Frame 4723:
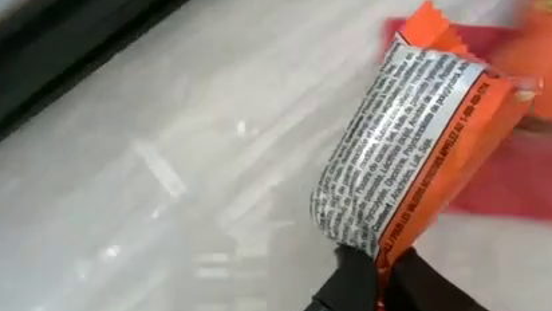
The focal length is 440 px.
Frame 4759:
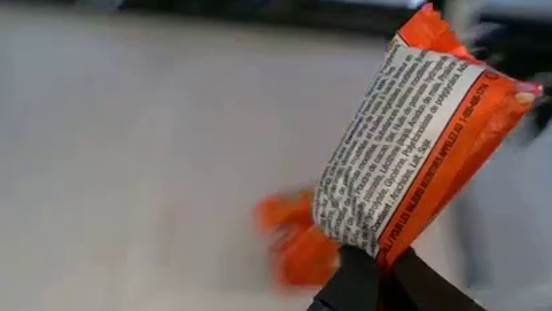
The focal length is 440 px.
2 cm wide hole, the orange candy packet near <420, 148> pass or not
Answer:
No.
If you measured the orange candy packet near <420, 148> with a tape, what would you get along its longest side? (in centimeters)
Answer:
5.0 cm.
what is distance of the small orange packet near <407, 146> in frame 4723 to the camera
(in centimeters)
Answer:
9.4 cm.
